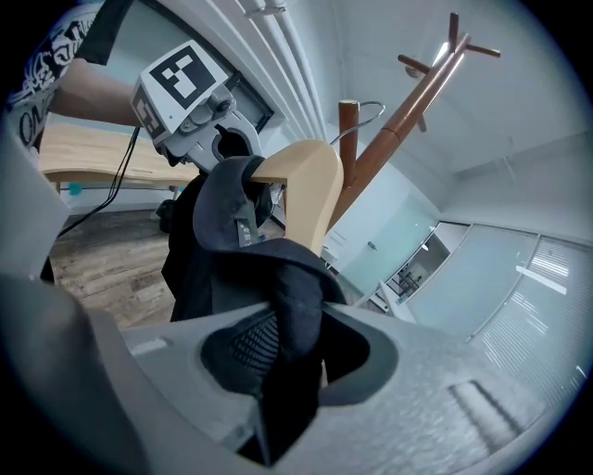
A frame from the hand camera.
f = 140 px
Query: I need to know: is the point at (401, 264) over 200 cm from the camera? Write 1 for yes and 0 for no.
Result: 1
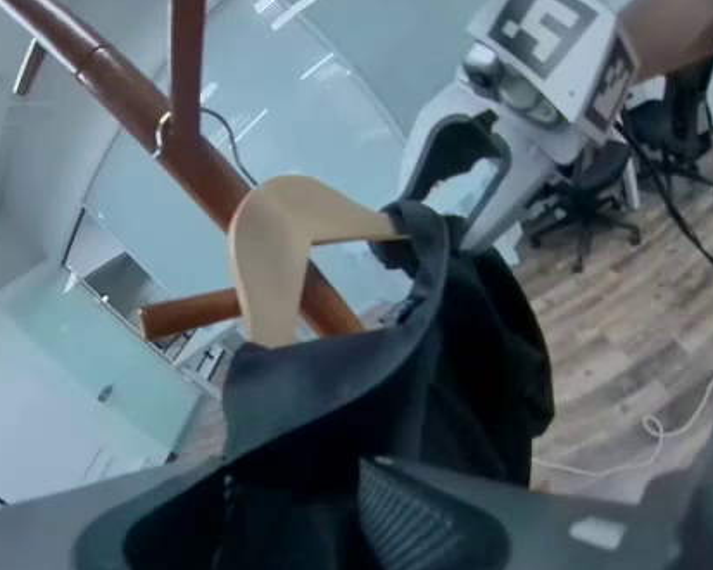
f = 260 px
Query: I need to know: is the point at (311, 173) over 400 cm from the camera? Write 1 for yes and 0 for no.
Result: 0
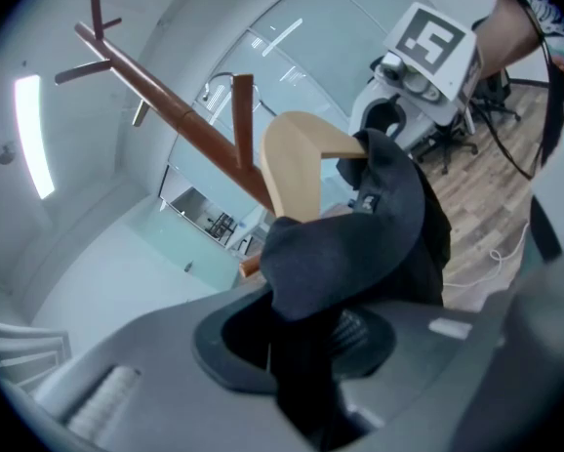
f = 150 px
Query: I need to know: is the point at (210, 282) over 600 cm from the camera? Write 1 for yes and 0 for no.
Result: 0
